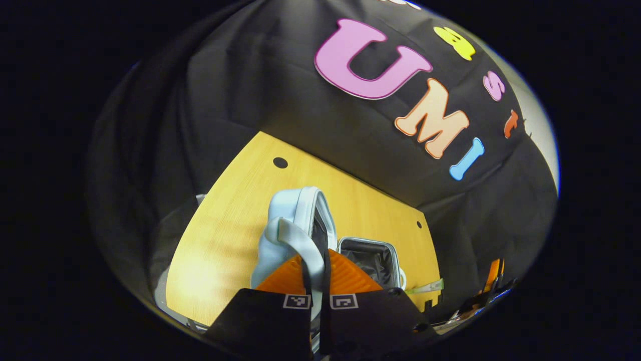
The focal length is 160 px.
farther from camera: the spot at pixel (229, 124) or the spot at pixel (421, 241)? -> The spot at pixel (421, 241)
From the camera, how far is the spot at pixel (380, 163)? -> 63.5cm
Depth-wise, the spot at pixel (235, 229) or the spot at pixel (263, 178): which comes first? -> The spot at pixel (235, 229)
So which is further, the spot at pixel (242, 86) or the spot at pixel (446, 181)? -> The spot at pixel (446, 181)
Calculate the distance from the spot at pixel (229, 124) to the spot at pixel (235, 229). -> 48.4cm
